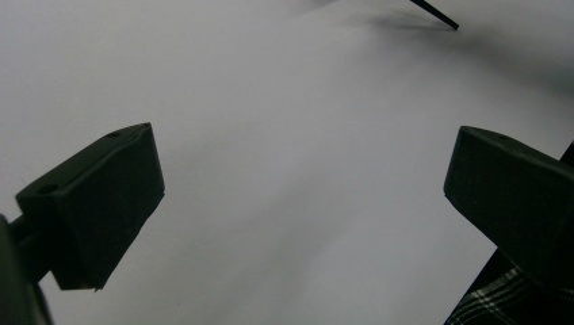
measured distance the spot at (237, 263) to the spot at (248, 61) (cm): 18
measured distance the spot at (56, 210) to the spot at (129, 58) (cm): 23
measured distance the spot at (295, 302) to the spot at (207, 155) (cm): 11
range to the spot at (248, 61) (cm): 27
estimated depth of the spot at (237, 263) (cm): 17
measured depth of the spot at (371, 174) (cm): 21
the spot at (295, 302)/the spot at (56, 210) farther from lens: spot at (295, 302)
